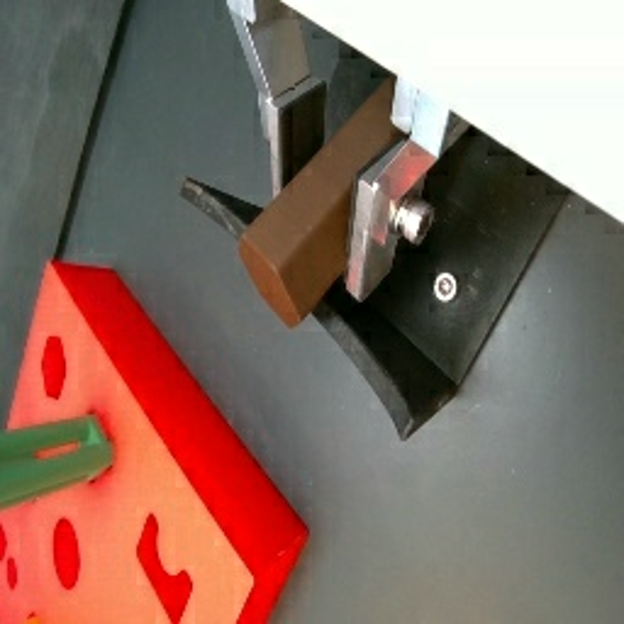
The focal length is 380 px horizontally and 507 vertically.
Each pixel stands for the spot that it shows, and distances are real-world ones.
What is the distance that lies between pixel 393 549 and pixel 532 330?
10.2 cm

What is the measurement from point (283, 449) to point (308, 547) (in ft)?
0.140

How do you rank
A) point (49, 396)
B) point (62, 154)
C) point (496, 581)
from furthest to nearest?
1. point (62, 154)
2. point (49, 396)
3. point (496, 581)

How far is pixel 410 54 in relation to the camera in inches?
3.03

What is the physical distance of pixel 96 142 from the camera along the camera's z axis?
1.092 feet

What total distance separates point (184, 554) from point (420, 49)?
198 mm

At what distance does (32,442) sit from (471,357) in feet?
0.750

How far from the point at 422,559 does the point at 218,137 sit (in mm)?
224

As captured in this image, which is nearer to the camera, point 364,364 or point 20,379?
point 364,364

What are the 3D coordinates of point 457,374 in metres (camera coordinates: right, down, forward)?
(0.067, 0.020, 0.168)

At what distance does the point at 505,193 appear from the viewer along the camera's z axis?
0.159m

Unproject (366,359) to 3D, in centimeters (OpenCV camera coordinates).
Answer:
(2.2, 1.2, 13.3)

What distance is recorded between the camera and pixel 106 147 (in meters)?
0.325

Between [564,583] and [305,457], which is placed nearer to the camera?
[564,583]

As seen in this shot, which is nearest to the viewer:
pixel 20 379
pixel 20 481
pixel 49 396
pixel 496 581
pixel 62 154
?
pixel 496 581

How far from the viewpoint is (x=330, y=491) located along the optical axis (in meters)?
0.208

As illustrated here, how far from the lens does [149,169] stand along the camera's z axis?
29.3 cm

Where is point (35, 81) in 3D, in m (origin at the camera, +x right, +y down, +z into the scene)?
(-0.219, -0.142, 0.307)

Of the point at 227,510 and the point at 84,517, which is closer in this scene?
the point at 227,510

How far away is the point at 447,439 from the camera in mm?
176

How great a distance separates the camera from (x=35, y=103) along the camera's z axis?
1.025ft

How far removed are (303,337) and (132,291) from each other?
6.36 inches

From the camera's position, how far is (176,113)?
0.278 m
